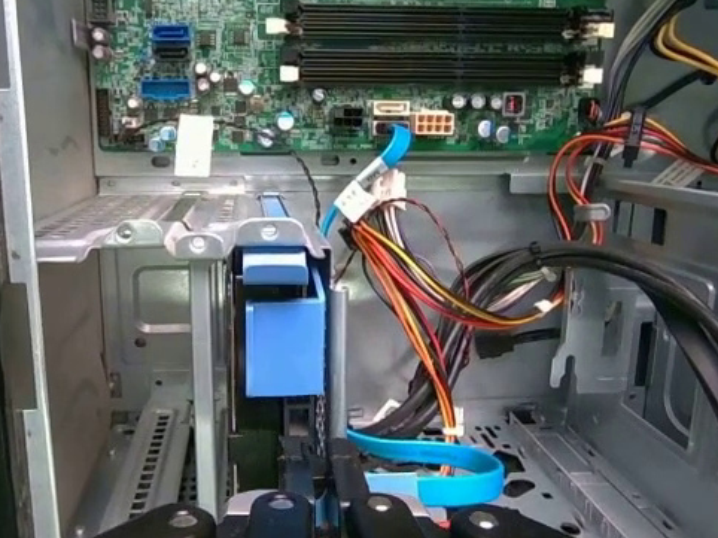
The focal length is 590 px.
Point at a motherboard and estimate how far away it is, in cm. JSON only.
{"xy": [309, 8], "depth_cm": 27.0}
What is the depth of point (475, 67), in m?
0.281
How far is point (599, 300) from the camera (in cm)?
26.6
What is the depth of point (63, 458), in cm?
22.0
